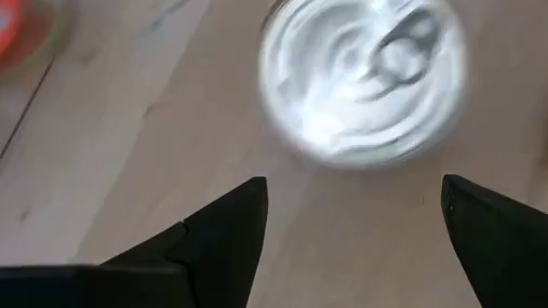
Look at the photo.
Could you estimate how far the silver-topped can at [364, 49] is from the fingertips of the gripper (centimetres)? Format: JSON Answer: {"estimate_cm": 6.2}
